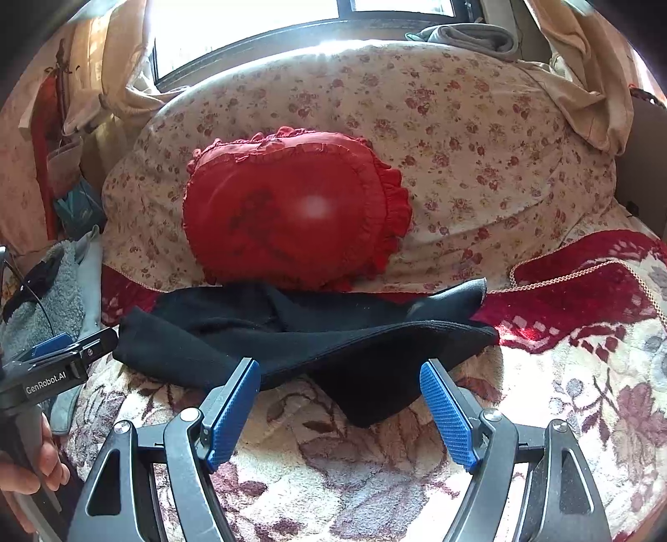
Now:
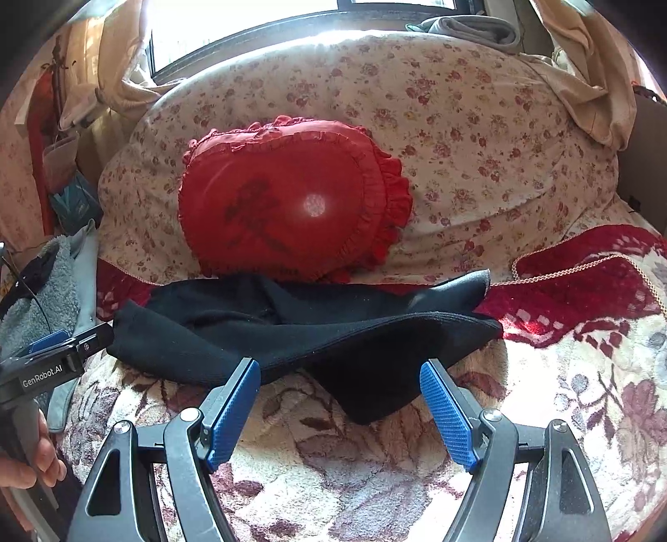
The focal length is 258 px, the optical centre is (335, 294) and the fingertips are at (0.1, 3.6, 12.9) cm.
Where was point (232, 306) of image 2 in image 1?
[236, 313]
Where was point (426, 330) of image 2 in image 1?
[423, 338]
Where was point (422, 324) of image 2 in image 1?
[419, 333]
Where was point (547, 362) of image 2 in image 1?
[543, 367]
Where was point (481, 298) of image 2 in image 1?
[478, 306]
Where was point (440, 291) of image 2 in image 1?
[438, 300]
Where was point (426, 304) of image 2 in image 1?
[424, 313]
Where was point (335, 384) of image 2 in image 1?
[336, 389]
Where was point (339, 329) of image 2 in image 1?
[340, 337]
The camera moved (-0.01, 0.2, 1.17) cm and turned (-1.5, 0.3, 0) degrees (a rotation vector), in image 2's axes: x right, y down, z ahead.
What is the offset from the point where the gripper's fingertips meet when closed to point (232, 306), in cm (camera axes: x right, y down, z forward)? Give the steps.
Match in image 1: (236, 313)
Lens distortion: small
Corrected for the turn = (236, 313) rotated by (1.5, -0.3, 0) degrees = (235, 306)
Disparity in x = 235 − 232 = 3 px, too small to triangulate
Estimated depth ≈ 33.6 cm
Right of the camera ≈ -14.2 cm
Down from the camera ≈ 1.6 cm
From the fingertips = (right, down, depth) − fingertips = (-14.2, 1.6, 33.6) − (0.1, 3.6, 12.9) = (-14.3, -2.0, 20.7) cm
Would the fingertips close on that exact spot? no
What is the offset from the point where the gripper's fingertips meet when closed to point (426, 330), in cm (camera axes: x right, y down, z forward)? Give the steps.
Match in image 1: (423, 338)
Lens distortion: small
Corrected for the turn = (423, 338) rotated by (1.5, -0.3, 0) degrees = (421, 331)
Disparity in x = 421 − 426 = -5 px, too small to triangulate
Estimated depth ≈ 18.7 cm
Right of the camera ≈ 6.9 cm
Down from the camera ≈ 2.7 cm
From the fingertips = (right, down, depth) − fingertips = (6.9, 2.7, 18.7) − (0.1, 3.6, 12.9) = (6.8, -0.9, 5.8) cm
Would the fingertips close on that exact spot? no
